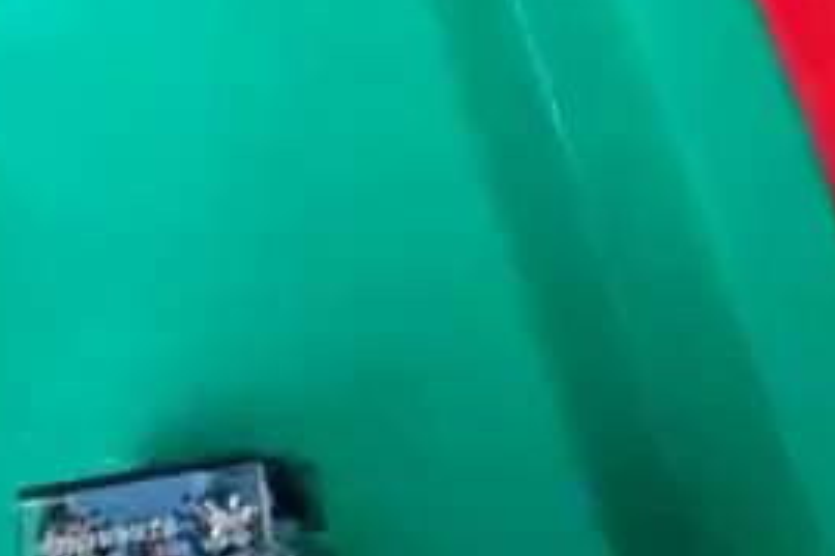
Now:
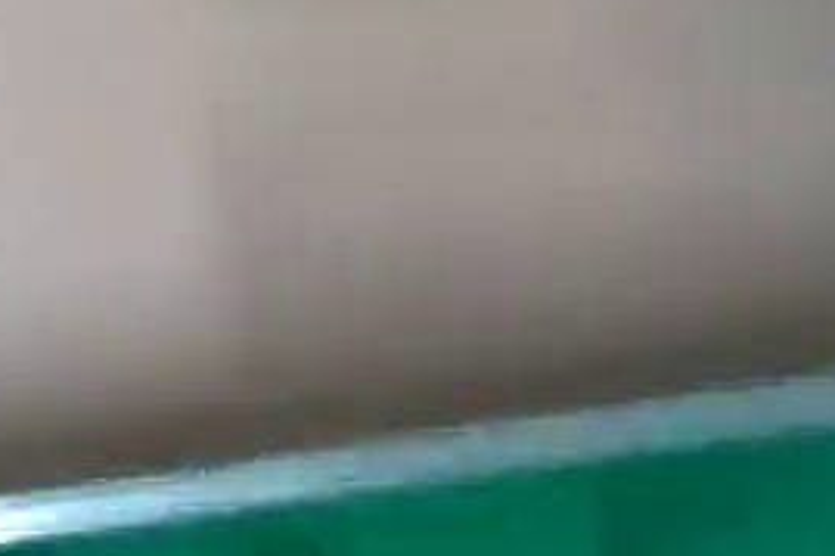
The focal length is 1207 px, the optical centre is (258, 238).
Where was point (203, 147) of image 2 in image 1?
out of view
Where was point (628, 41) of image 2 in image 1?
out of view
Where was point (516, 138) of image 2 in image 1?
out of view
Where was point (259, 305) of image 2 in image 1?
out of view
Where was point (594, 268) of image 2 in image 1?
out of view
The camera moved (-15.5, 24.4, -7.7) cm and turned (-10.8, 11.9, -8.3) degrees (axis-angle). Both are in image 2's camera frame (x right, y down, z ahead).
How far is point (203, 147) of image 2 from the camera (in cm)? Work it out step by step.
In image 1: out of view, so can't triangulate
Estimated depth ≈ 25.5 cm
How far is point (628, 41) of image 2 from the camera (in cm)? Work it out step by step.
In image 1: out of view, so can't triangulate
Estimated depth ≈ 25.0 cm
